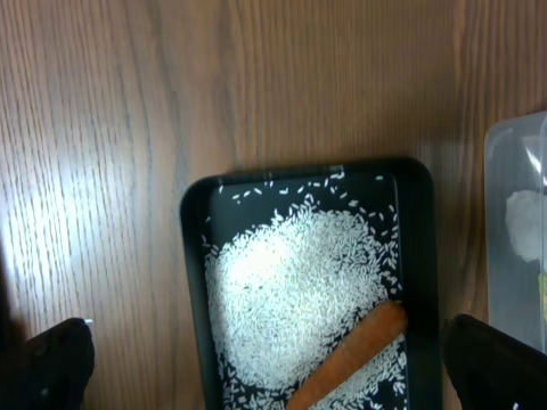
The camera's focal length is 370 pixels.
What distance separates the surface at <421, 195> from the camera?
a: 63.9 centimetres
b: 29.1 centimetres
b: 29.1 centimetres
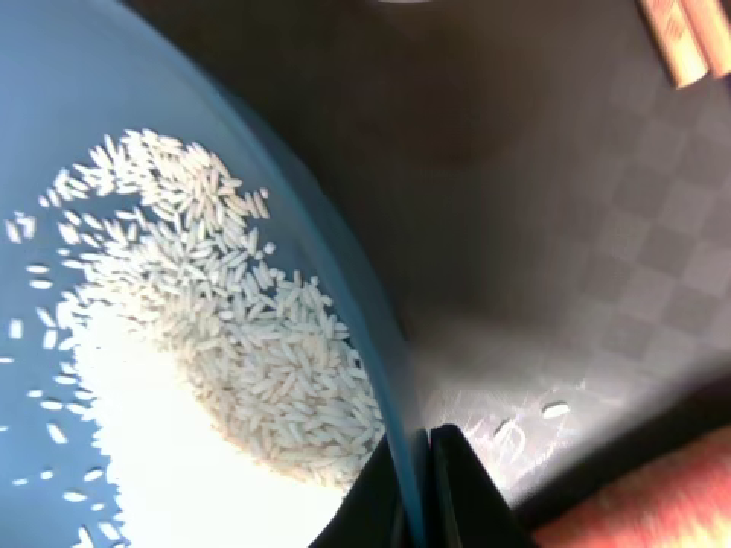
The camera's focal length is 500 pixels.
What distance separates the surface at <241, 219> from the camera?
a: 6.6 centimetres
b: 3.2 centimetres
c: 13.6 centimetres
c: 13.6 centimetres
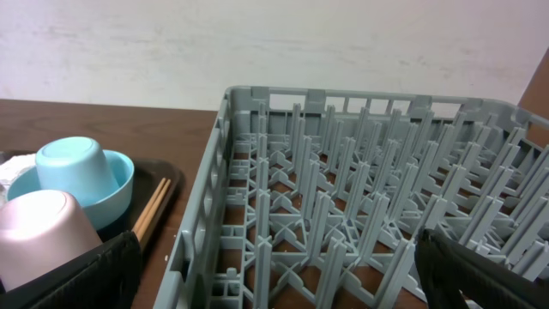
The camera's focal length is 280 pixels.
What distance separates the surface at <104, 223> from the camera?
a: 29.3 centimetres
b: 138.6 centimetres
c: 82.6 centimetres
d: 49.2 centimetres
a: 29.3 centimetres
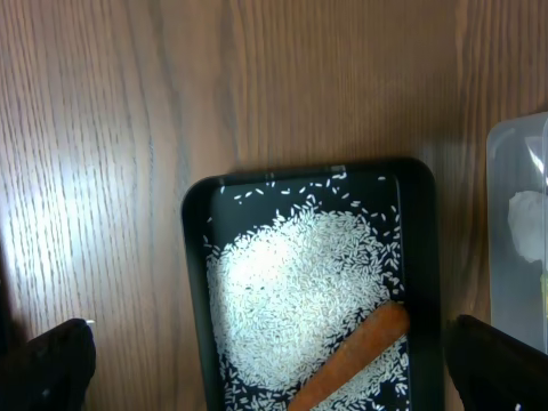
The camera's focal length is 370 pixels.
What distance separates the surface at <134, 89> from the camera?
a: 13.6 centimetres
b: 28.1 centimetres
c: 57.8 centimetres
b: 28.1 centimetres
